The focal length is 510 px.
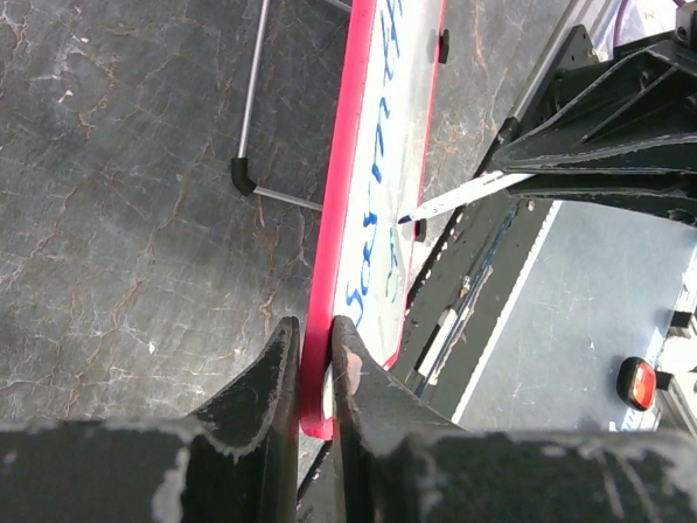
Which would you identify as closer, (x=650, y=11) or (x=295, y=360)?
(x=295, y=360)

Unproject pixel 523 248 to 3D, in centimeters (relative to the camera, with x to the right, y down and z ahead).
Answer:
(18.6, -1.4, 55.0)

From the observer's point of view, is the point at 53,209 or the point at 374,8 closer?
the point at 374,8

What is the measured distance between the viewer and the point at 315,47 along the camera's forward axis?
0.37m

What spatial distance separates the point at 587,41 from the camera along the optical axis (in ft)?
2.00

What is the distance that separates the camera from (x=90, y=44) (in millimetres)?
272

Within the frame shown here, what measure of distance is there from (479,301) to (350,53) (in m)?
0.40

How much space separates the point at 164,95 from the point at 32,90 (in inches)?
2.80

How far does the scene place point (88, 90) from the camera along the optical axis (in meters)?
0.27

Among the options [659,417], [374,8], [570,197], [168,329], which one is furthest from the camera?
[659,417]

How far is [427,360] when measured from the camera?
46.0cm

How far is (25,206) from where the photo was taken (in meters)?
0.25

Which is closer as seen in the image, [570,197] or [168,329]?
[570,197]

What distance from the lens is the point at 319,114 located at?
1.226ft

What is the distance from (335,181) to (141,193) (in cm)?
20.1

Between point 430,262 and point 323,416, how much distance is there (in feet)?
1.27

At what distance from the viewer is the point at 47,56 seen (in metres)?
0.26

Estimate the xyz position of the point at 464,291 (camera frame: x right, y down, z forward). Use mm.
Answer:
(110, 28, 489)

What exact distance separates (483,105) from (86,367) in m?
0.42

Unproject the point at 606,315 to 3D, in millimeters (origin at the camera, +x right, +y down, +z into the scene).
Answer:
(341, 72, 684)

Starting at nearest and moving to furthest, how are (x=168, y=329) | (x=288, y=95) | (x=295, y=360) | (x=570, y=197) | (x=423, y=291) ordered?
(x=295, y=360) → (x=570, y=197) → (x=168, y=329) → (x=288, y=95) → (x=423, y=291)

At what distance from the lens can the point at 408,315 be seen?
443 mm

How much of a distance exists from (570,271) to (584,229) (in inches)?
2.38
